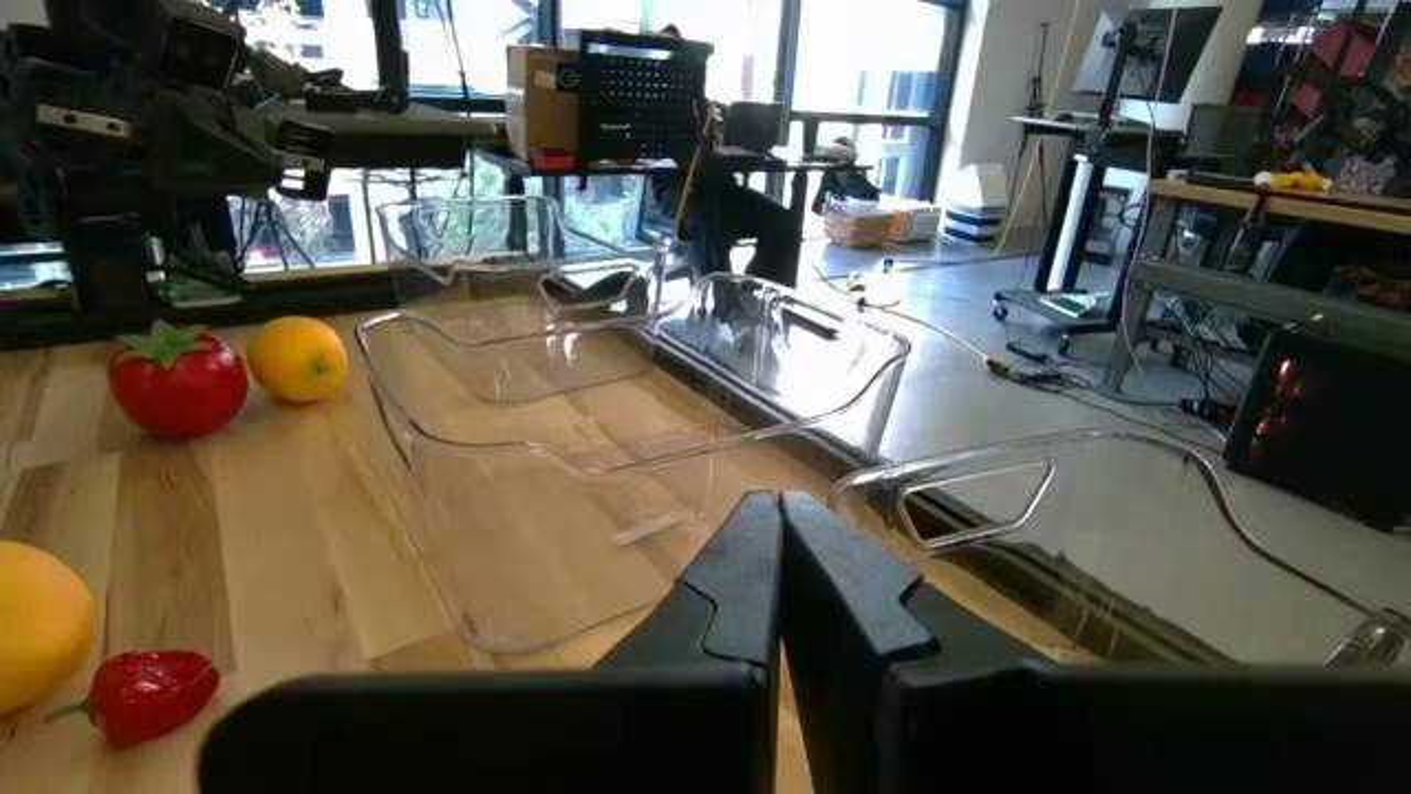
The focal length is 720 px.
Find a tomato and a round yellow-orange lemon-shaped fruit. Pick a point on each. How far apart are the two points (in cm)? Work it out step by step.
Tomato: pixel (179, 382), depth ≈ 42.1 cm
Round yellow-orange lemon-shaped fruit: pixel (296, 353), depth ≈ 48.0 cm
Gap across the image ≈ 4.1 cm
Depth gap = 48.0 − 42.1 = 5.9 cm
Straight-line distance = √(gap across the image² + depth gap²) = √(4.1² + 5.9²) = 7.2 cm
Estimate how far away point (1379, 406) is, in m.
2.16
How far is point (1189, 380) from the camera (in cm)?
324.4
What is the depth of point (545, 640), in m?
0.31
